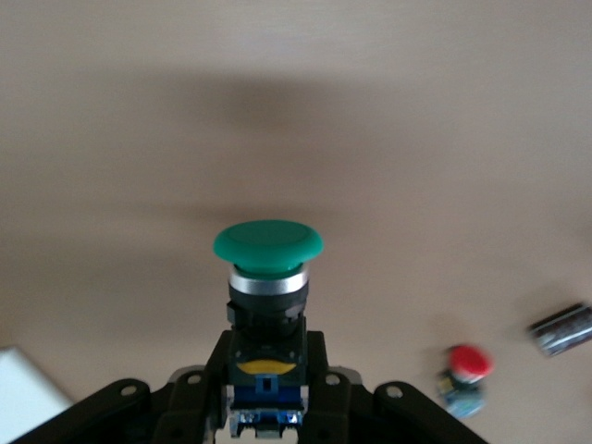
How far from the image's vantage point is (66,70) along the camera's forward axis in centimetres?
25.8

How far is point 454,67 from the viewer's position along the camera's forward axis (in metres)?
0.266

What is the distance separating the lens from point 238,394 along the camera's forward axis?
124 millimetres

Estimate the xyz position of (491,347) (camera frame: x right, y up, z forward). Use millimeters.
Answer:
(209, -134, 384)

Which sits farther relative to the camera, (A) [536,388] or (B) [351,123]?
(A) [536,388]

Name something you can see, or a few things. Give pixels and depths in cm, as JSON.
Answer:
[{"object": "green-capped button", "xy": [266, 244], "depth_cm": 13.4}, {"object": "red-capped button", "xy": [467, 365], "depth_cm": 36.1}, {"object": "small dark cylinder", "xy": [563, 327], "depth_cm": 35.3}]

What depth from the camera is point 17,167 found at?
0.285 metres

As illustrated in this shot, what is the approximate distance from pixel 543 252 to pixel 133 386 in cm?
36.3

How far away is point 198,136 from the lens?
0.281 m

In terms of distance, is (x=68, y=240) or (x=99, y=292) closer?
(x=68, y=240)

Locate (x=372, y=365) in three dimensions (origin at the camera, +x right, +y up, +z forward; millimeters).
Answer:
(81, -156, 389)

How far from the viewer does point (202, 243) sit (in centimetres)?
32.0

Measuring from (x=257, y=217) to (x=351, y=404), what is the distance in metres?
0.217

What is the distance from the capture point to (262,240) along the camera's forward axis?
139 millimetres

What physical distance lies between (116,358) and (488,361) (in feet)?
1.265

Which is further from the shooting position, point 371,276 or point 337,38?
point 371,276

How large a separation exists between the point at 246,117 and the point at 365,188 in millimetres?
113

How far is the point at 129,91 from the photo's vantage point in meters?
0.265
